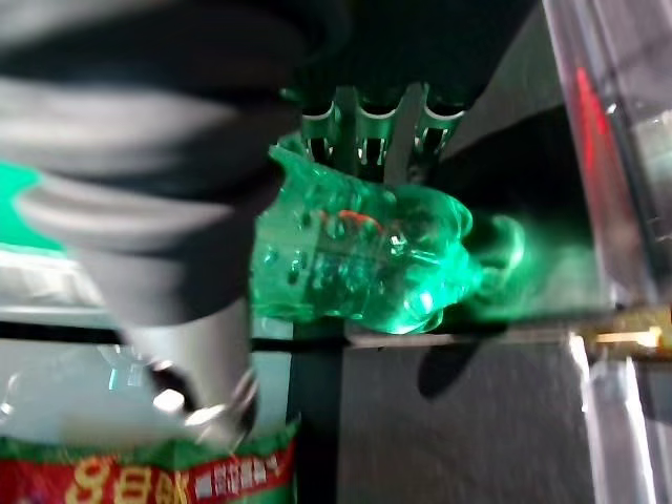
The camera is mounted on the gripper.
Prompt: Work out how far the surface at (x=145, y=340) is from the camera's viewpoint. Measure in m.
Response: 0.078 m or so.

Prompt: What depth does the camera see the surface at (x=231, y=369) at in m?
Response: Approximately 0.094 m.

Prompt: Between the surface at (x=206, y=185) and the surface at (x=590, y=305), which is further from where the shot was taken?
Response: The surface at (x=590, y=305) sits farther back.

Prompt: Give me the range from the camera to the surface at (x=188, y=310). Measure in m.
Response: The surface at (x=188, y=310) sits about 0.073 m away.

